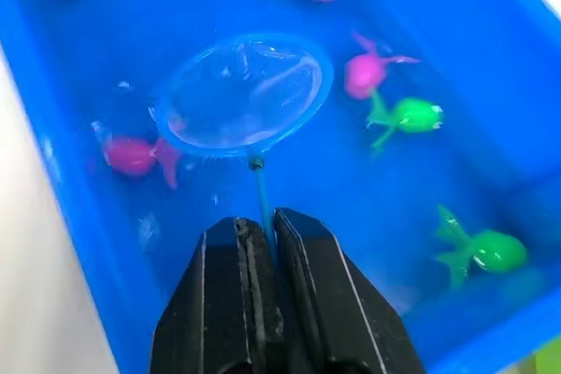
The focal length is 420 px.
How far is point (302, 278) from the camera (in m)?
0.067
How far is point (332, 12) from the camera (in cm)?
21.7
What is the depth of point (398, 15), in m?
0.206
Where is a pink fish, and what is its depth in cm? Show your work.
Location: (132, 157)
Edge pixels: (105, 144), (177, 166)
Apparent size = sqrt((177 - 105)**2 + (166 - 144)**2) = 75 px
True size ~ 3.5 cm
Depth = focal length * true size / apparent size = 420 * 3.5 / 75 = 19.6 cm
